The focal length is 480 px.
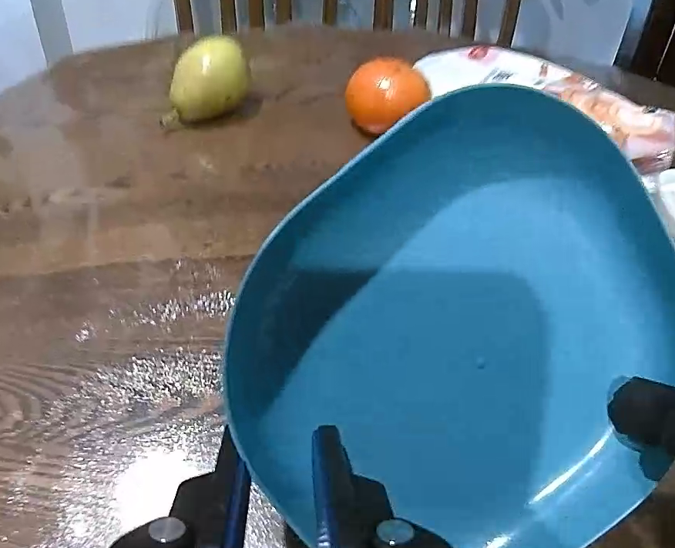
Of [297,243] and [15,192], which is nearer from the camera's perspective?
[297,243]

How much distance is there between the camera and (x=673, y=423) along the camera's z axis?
0.334 feet

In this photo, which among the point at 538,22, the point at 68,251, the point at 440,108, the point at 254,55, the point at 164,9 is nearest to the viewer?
the point at 440,108

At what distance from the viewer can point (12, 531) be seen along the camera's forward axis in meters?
0.14

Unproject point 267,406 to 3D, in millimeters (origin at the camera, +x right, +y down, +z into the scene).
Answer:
(-17, 33, 114)

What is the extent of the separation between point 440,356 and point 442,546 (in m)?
0.06

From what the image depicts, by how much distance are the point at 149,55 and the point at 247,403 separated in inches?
17.09

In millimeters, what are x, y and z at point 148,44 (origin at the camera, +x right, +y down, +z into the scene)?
(-195, -254, 438)

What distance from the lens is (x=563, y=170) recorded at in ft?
0.40

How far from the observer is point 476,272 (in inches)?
4.92

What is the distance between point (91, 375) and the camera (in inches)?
7.70

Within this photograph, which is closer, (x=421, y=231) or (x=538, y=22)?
(x=421, y=231)

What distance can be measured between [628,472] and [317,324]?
0.11m

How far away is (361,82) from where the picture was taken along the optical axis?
305 millimetres

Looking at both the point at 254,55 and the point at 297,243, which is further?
the point at 254,55

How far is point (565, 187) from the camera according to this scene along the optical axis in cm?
12.3

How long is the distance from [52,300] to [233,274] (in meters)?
0.10

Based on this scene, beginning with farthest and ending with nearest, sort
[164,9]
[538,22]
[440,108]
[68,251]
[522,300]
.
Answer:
1. [538,22]
2. [164,9]
3. [68,251]
4. [522,300]
5. [440,108]

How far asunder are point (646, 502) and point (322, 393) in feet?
0.61

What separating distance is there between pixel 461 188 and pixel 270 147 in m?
0.22

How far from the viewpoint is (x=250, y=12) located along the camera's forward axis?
97.4 cm

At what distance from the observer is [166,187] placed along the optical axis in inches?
11.16

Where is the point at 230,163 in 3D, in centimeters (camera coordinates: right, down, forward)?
(-7.0, -7.4, 30.1)
